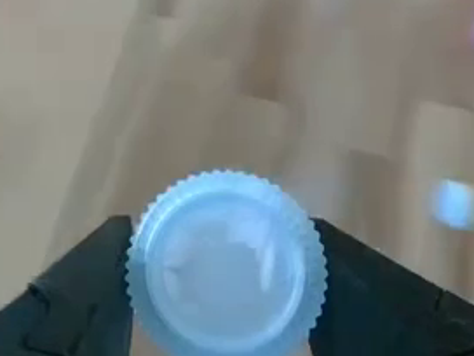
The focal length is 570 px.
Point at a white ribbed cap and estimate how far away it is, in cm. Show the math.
Position in the image: (225, 271)
Edges: (128, 273), (326, 273)
Size in pixels = 326 - 128 = 198 px
Physical size ≈ 3.1 cm
Depth = focal length × physical size / size in pixels = 570 × 3.1 / 198 = 8.9 cm
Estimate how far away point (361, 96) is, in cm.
38.1
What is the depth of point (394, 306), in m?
0.071
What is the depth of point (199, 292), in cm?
8.4
